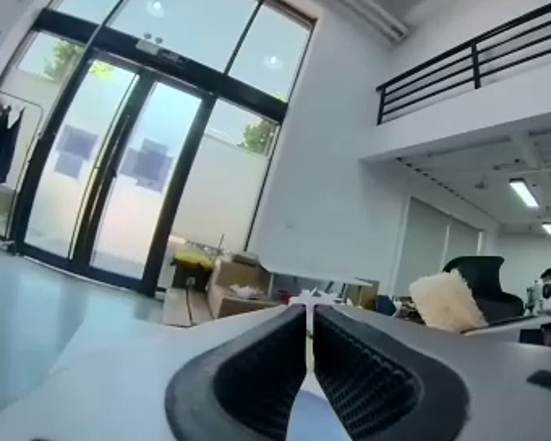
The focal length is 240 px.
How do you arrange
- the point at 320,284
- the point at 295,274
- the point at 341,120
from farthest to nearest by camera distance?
the point at 341,120
the point at 320,284
the point at 295,274

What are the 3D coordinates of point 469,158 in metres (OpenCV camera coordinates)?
(2.600, -0.783, 2.622)

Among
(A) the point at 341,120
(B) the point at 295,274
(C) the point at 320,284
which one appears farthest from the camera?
(A) the point at 341,120

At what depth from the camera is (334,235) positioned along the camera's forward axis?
122.33 inches

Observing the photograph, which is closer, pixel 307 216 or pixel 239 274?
pixel 239 274

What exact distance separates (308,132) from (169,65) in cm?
190.7

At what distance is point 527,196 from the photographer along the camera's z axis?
230.4 centimetres

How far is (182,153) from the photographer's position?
2.659 metres

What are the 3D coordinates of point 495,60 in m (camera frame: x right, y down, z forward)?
(2.368, -1.686, 1.677)

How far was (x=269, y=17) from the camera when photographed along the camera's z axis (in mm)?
2914

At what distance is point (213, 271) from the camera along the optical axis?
243.1cm

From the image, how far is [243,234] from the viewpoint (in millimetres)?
2966

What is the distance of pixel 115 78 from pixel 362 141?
10.796ft

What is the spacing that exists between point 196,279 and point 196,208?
0.804m

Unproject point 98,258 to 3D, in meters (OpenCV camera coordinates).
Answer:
(-1.902, 0.448, 2.404)

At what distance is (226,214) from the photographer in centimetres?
288.4

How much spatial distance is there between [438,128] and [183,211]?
292.7cm

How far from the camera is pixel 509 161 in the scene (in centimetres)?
226.7

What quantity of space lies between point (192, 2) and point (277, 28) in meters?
1.291

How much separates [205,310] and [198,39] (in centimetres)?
311.5

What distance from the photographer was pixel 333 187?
121.50 inches

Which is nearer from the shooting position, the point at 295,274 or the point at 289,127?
the point at 295,274
